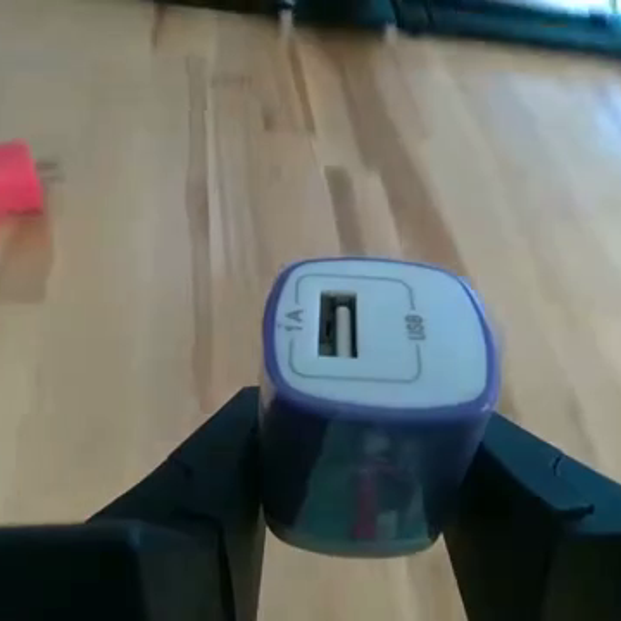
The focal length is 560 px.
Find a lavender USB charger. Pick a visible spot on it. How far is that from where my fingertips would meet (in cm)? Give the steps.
Where the fingertips would meet: at (357, 404), depth: about 10.9 cm
Lavender USB charger: at (382, 401), depth: about 6.4 cm
Ahead = object depth - fingertip depth = 6.4 - 10.9 = -4.5 cm
Right of the fingertips: about -0.2 cm
Down from the fingertips: about -0.8 cm
Total distance = sqrt(ahead^2 + right^2 + down^2) = sqrt((-4.5)^2 + (-0.2)^2 + (-0.8)^2) = 4.6 cm
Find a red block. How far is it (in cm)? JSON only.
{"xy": [0, 178], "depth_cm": 32.2}
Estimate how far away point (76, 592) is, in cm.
3.6
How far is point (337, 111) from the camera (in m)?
0.48
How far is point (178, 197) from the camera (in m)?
0.38
